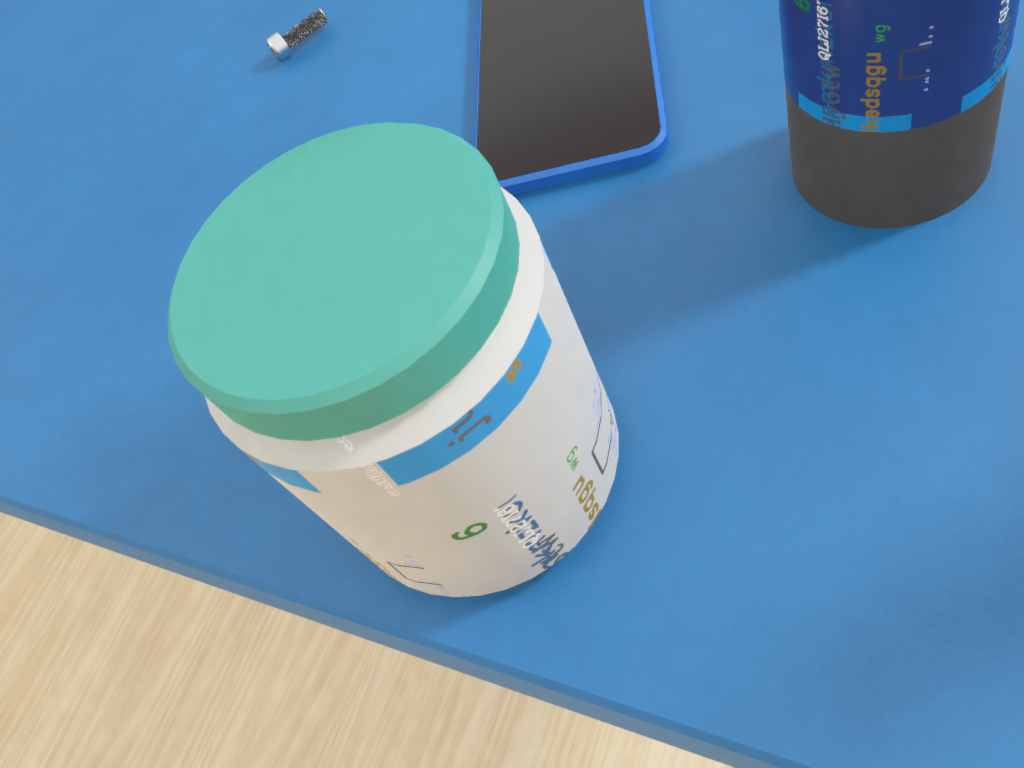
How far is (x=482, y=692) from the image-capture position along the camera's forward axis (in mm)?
1145

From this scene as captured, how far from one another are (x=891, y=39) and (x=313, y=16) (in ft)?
0.973

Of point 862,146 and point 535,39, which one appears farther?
point 535,39

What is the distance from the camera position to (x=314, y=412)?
0.560 feet

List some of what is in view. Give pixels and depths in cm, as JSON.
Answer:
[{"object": "jar", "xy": [400, 357], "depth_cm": 16.8}]

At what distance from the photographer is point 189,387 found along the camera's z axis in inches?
13.08

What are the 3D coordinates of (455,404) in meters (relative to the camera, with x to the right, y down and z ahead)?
(-0.011, 0.004, 0.180)

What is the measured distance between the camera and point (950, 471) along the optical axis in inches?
9.03

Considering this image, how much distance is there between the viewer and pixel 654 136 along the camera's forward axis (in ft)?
1.034

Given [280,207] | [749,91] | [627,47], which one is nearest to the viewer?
[280,207]

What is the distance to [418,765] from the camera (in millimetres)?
1121

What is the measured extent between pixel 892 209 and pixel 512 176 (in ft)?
0.429

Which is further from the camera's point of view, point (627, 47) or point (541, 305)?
point (627, 47)

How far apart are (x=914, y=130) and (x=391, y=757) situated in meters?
1.081

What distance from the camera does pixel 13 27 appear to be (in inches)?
21.59

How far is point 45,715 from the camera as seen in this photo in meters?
1.332

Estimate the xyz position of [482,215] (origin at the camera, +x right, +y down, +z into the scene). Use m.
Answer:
(-0.006, -0.034, 0.181)

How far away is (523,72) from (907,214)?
0.534 ft
